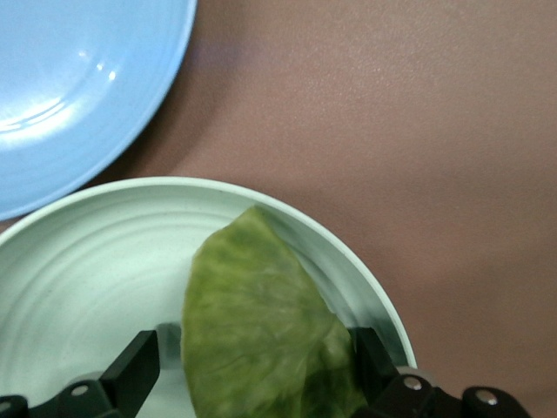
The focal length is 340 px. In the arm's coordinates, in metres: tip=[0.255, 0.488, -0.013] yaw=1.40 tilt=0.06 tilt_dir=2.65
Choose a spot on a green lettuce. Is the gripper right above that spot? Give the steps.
Green lettuce: at (262, 331)
Going straight down, the gripper lands at: (258, 333)
Gap right in the picture ≈ 0.003 m
Gap up in the picture ≈ 0.016 m
Picture right, in the arm's axes = (cos(yaw), sin(yaw)) = (cos(1.40), sin(1.40)) = (0.170, 0.985)
Picture up, in the arm's axes = (-sin(yaw), cos(yaw)) = (-0.985, 0.170)
Move = gap right · picture right + gap up · picture up = 0.003 · (0.170, 0.985) + 0.016 · (-0.985, 0.170) = (-0.015, 0.006) m
New position = tip + move = (0.255, 0.488) + (-0.015, 0.006) = (0.240, 0.494) m
Distance to move = √((-0.015)² + 0.006²) = 0.016 m
Lined up (within 0.02 m)? 0.016 < 0.02, so yes
